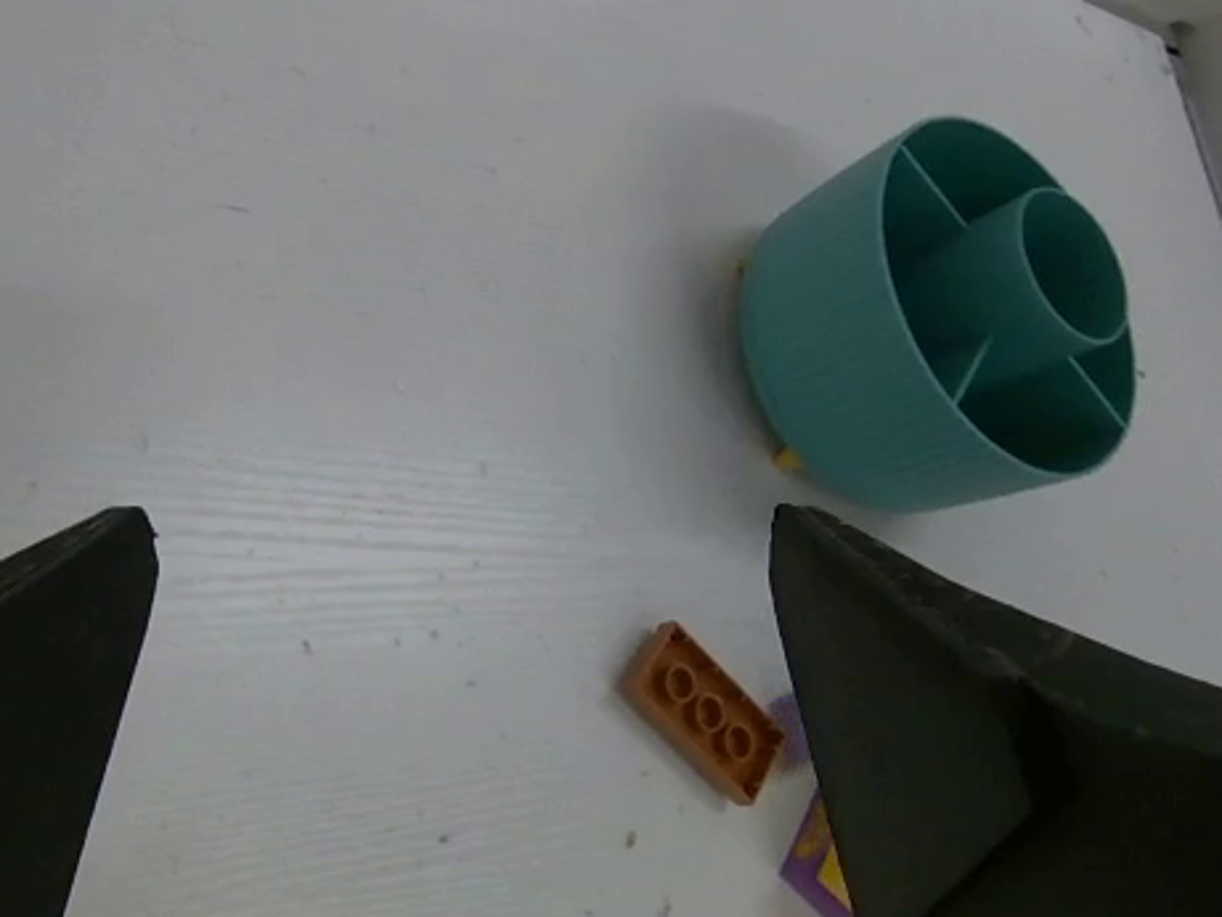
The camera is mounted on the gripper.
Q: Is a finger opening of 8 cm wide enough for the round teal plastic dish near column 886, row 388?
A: No
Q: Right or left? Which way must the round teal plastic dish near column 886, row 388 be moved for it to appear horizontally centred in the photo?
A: Left
